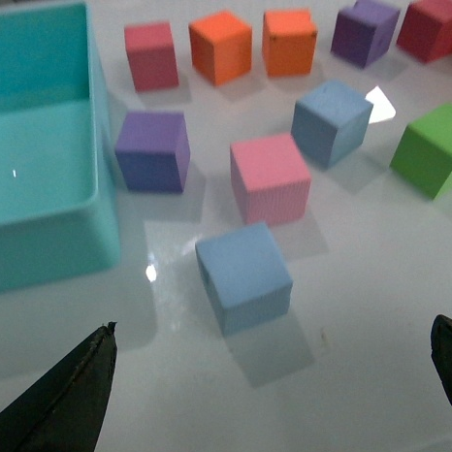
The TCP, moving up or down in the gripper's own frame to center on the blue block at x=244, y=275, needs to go 0.10 m down.
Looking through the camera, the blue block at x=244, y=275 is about 0.28 m away.
